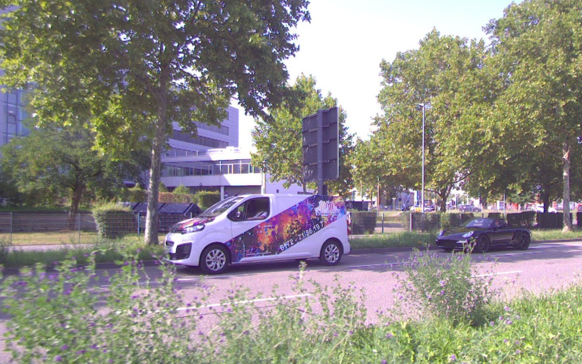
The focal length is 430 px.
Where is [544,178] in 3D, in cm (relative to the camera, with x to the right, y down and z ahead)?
(2526, -29, 4223)

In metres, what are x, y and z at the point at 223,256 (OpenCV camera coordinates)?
(-1.58, 1.70, 10.21)

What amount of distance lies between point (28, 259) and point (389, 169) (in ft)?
91.6

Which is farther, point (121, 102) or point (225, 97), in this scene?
point (225, 97)

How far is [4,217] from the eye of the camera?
1124 inches

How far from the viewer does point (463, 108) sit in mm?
28239

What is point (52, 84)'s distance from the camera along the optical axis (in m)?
14.9

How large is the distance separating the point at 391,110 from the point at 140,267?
1058 inches

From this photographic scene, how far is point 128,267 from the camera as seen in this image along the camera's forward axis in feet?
35.8

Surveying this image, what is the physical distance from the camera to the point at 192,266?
11.0 m

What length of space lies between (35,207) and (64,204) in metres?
2.65

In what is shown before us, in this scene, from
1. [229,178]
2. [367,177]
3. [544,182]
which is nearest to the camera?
[367,177]

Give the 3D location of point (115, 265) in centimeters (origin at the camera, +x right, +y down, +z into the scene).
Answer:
(-458, 210, 1150)

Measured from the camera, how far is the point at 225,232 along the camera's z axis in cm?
1019

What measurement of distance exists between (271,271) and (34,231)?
2058 centimetres

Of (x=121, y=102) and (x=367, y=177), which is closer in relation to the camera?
(x=121, y=102)

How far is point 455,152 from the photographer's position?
84.8ft

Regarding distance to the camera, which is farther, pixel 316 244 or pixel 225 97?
pixel 225 97

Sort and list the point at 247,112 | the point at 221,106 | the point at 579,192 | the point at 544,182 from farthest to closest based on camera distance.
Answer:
the point at 579,192 → the point at 544,182 → the point at 221,106 → the point at 247,112

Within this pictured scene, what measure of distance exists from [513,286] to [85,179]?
75.1 ft

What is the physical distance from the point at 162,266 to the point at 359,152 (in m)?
25.8

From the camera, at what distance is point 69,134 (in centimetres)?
2576

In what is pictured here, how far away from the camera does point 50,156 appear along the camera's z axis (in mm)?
24737
